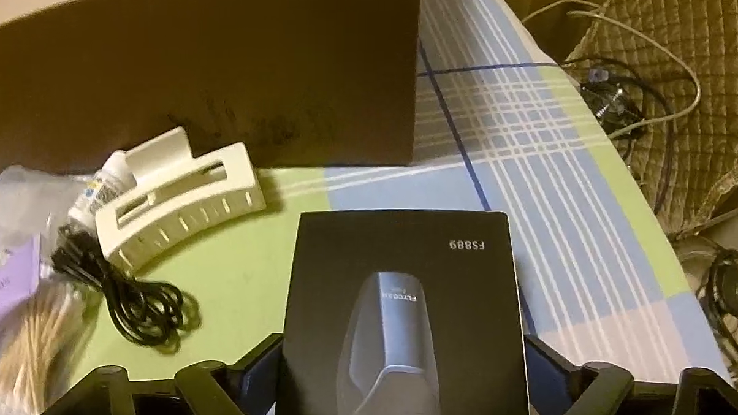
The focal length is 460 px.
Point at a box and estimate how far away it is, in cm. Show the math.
Pixel: (402, 349)
Edge pixels: (284, 340), (522, 340)
Apparent span = 522 − 284 = 238 px
Real span ≈ 7.0 cm
Depth = focal length × real span / apparent span = 460 × 7.0 / 238 = 13.5 cm
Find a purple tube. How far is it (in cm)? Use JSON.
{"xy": [10, 280], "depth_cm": 16.4}
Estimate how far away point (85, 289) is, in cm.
19.2
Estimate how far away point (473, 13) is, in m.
0.32
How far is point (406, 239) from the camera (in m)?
0.15
